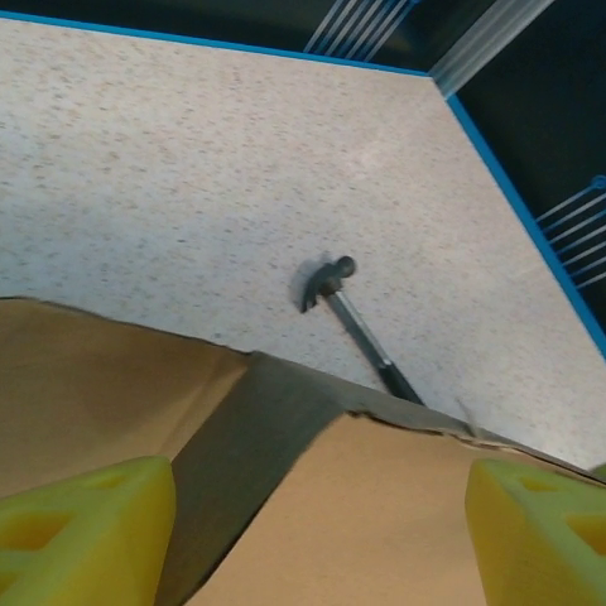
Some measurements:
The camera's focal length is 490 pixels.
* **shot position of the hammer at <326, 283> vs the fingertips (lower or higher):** higher
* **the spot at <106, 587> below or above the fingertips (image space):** below
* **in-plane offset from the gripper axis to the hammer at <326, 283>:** 0.004 metres to the right; 0.084 metres down
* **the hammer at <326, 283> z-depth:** 0.374 metres
